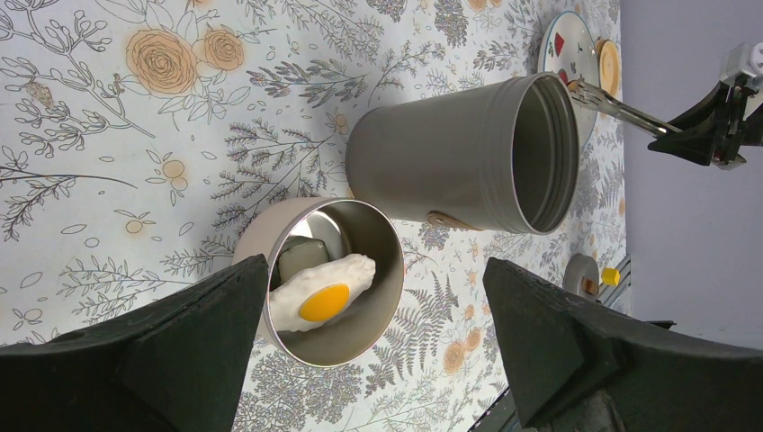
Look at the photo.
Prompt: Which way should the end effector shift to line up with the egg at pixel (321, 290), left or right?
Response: left

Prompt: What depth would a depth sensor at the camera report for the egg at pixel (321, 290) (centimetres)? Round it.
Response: 27

